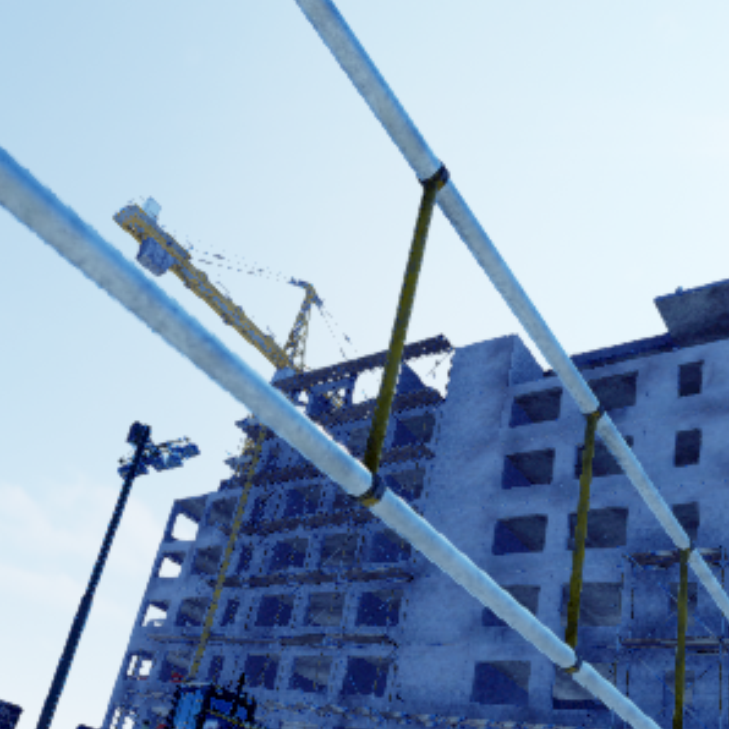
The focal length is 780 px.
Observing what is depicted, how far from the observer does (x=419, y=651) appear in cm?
4017

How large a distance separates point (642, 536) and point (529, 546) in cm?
938

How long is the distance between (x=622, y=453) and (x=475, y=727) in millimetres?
38696

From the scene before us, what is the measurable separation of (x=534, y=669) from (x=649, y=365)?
17.1m

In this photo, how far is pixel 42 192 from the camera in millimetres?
614

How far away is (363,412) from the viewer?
52.9m

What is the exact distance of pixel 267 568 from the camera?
165ft

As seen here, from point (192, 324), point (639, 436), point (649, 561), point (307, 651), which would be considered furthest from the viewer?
point (307, 651)

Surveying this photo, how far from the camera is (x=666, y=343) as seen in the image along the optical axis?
161 feet

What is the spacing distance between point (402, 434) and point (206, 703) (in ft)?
114

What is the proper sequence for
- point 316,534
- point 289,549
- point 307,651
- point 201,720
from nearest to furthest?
point 201,720
point 307,651
point 316,534
point 289,549

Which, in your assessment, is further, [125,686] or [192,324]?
[125,686]

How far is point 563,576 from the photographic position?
38.5 metres

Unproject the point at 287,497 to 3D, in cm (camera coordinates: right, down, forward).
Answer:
(-545, 944, 5337)

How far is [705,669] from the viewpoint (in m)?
32.4

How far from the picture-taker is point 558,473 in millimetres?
42416

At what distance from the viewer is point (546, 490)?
42.2 meters

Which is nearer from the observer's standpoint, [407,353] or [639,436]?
[639,436]

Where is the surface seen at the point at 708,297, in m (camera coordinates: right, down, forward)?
(17.84, -2.94, 45.20)

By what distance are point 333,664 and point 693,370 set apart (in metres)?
24.9

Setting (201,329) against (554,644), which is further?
(554,644)

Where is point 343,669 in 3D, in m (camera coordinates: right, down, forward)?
(-1.17, 17.33, 42.10)

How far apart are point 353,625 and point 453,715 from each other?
8.75 metres
